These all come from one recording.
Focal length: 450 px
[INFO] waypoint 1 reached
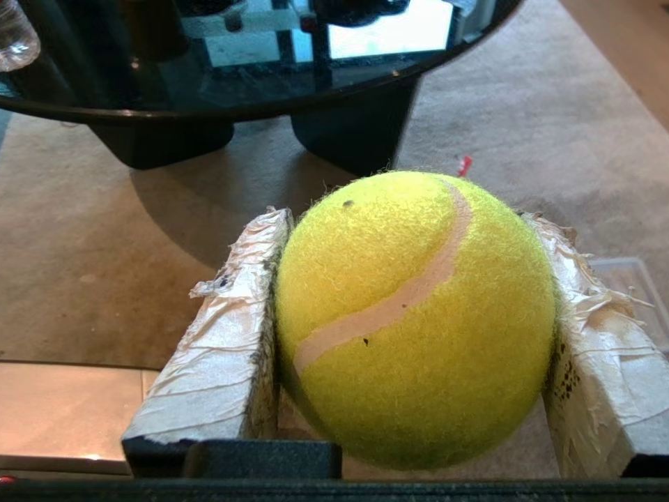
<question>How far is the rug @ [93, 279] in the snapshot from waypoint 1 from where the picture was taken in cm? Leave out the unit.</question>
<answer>85.4</answer>
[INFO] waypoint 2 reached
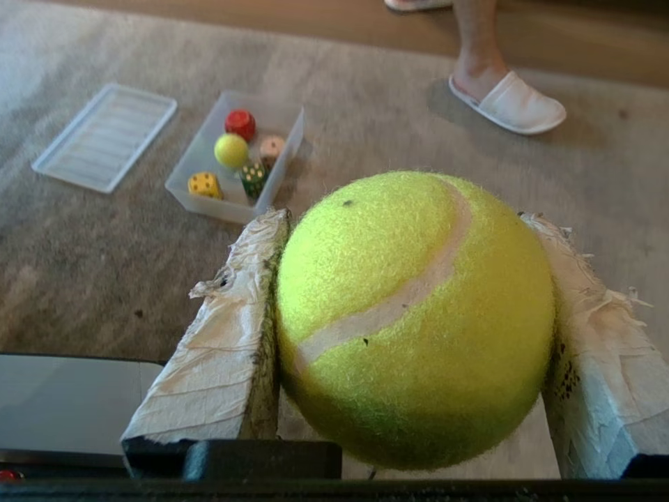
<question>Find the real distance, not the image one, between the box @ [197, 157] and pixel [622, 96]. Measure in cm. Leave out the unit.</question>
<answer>99.5</answer>
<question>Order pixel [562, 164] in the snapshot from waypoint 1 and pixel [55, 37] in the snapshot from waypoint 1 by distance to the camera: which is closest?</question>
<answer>pixel [55, 37] in the snapshot from waypoint 1</answer>
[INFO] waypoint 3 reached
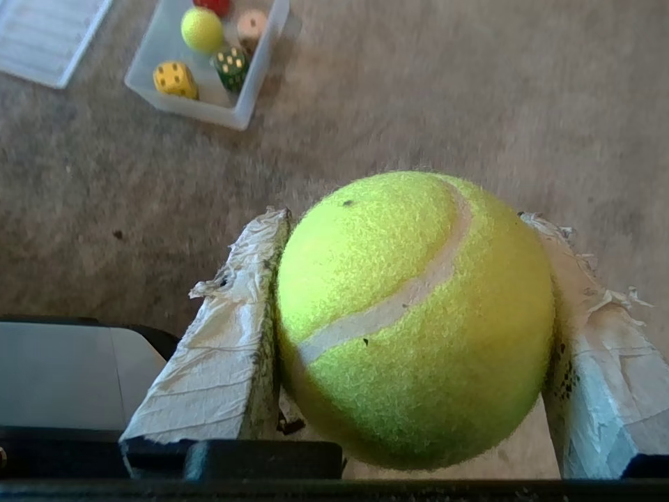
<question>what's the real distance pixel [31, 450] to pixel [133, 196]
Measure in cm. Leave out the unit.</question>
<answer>41.5</answer>
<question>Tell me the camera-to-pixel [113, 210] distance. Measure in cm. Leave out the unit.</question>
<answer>72.6</answer>
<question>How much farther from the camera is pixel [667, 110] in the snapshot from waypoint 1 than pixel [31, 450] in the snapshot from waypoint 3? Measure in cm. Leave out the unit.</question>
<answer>65.7</answer>
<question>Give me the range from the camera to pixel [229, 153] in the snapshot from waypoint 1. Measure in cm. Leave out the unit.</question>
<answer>102.2</answer>
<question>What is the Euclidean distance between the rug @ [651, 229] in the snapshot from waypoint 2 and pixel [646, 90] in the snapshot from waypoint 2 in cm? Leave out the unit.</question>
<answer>42.4</answer>
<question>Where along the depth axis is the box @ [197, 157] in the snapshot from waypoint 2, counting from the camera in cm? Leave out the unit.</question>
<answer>95.9</answer>
